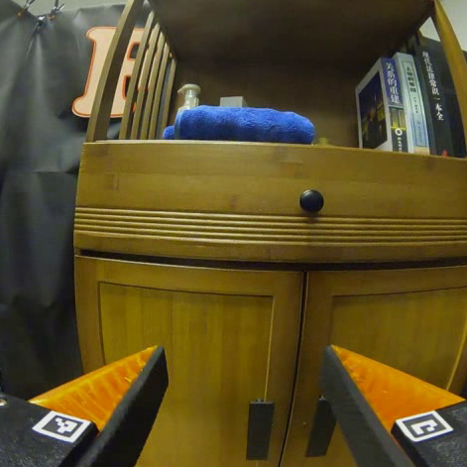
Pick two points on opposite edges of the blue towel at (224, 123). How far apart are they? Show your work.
Actual size ≈ 17.2 cm
Opposite edges: (175, 122), (314, 126)
Size in the image = √((314 − 175)² + (126 − 122)²) = 139 px
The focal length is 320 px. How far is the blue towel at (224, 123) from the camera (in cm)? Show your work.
Depth = focal length × actual size ÷ size in the image = 320 × 17.2 ÷ 139 = 39.6 cm
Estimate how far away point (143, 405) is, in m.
0.10
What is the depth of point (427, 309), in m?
0.33
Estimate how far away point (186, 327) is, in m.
0.32
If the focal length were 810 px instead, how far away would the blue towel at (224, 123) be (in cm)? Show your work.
Depth = focal length × actual size ÷ size in the image = 810 × 17.2 ÷ 139 = 100.2 cm
